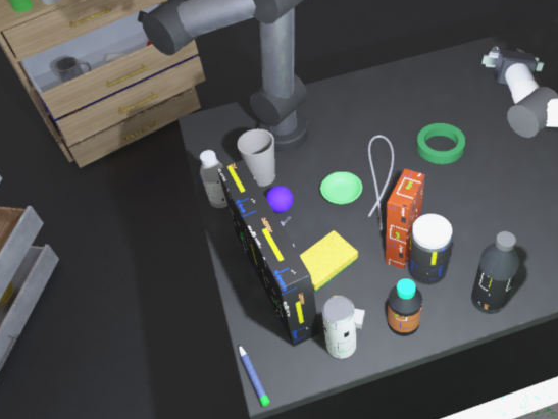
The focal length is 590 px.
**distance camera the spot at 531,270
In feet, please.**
about 3.6 ft

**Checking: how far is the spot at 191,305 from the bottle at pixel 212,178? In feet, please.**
about 3.5 ft

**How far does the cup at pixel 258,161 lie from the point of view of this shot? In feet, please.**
about 4.1 ft

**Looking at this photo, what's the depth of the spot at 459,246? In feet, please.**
about 3.8 ft

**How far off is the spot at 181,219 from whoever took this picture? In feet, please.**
about 8.0 ft

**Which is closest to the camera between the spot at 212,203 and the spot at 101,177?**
the spot at 212,203

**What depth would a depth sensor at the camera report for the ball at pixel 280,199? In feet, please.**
about 4.0 ft

